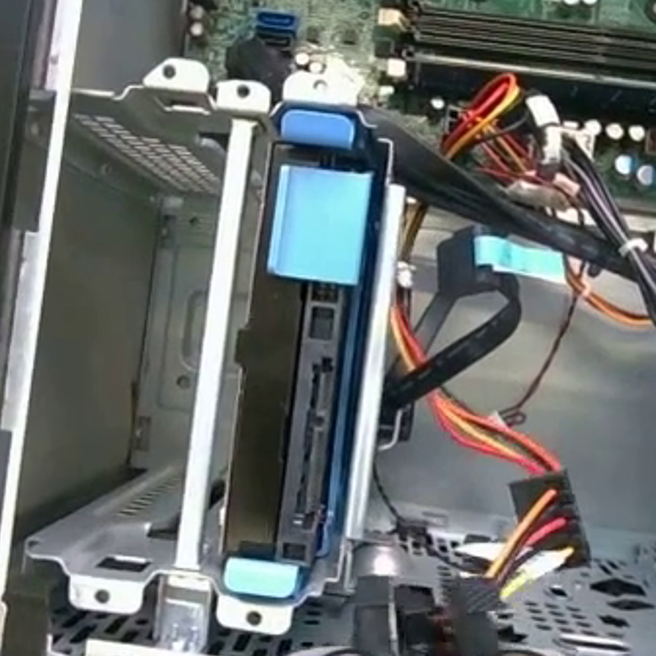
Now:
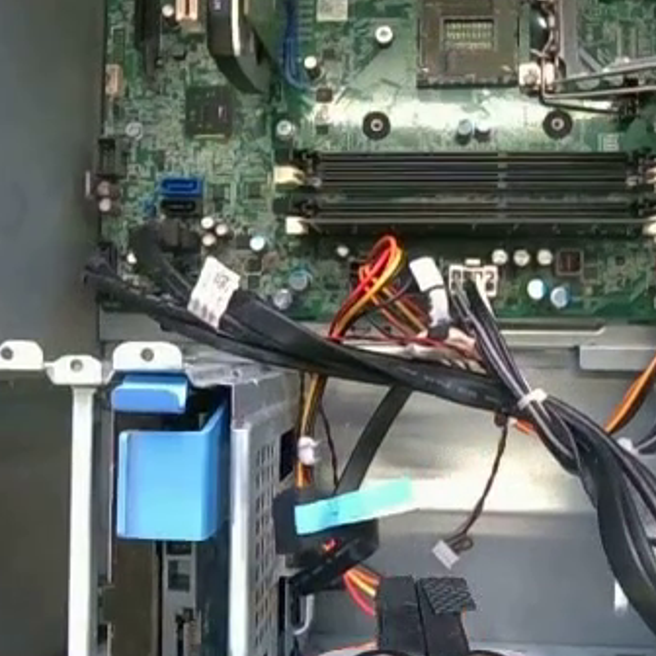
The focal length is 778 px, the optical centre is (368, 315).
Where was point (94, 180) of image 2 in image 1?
[189, 1]
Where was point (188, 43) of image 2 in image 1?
out of view
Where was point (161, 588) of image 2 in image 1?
[300, 334]
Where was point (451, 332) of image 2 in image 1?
[557, 176]
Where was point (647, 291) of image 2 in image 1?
out of view
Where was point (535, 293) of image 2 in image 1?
[623, 169]
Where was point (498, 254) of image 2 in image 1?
[592, 124]
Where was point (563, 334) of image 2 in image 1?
[637, 219]
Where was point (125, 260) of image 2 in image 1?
hidden
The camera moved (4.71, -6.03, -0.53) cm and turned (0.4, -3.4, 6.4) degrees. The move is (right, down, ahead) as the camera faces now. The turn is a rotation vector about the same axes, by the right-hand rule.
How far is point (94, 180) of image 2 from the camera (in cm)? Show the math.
Same point in image 1: (189, 1)
Lens distortion: small
Corrected for the turn = (189, 1) rotated by (-0.4, 3.4, -6.4) degrees = (204, 30)
Parallax in y = 30 − 180 = -150 px
Pixels from centre = 30 − 315 = -285 px
Depth = (focal length × move down − pixels from centre × move ahead) ÷ parallax = (778 × (-6.03) − (-285) × (-0.53)) ÷ (-150) = (-4691.34 − 151.05) ÷ (-150) = -4842.39 ÷ (-150) = 32.3 cm
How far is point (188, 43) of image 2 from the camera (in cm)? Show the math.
Same point in image 1: out of view, so can't triangulate
Depth ≈ 33.4 cm
